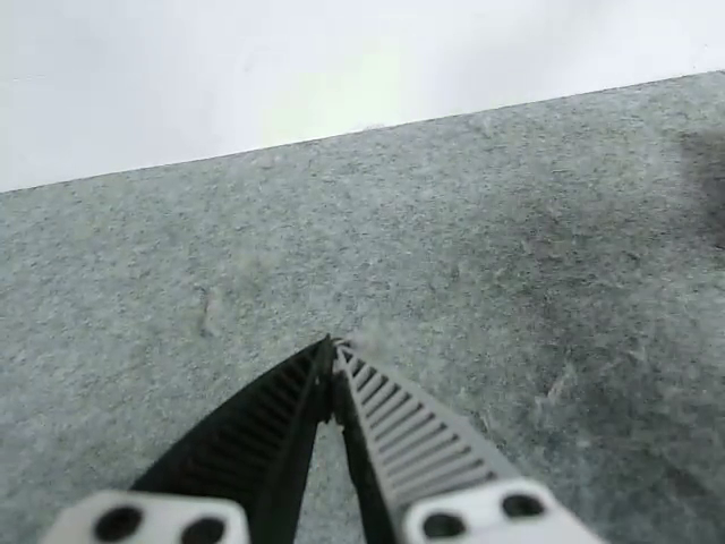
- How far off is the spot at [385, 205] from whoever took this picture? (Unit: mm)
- The spot at [385, 205] sits about 354mm away.
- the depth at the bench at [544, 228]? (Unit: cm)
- Roughly 31.0cm from the viewpoint.
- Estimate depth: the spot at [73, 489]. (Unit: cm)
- Approximately 22.3cm.
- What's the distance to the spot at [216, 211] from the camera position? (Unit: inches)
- Looks like 15.0in.
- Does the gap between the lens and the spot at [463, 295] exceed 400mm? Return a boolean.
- False
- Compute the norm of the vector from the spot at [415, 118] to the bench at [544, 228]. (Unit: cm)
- It's about 18.2cm.
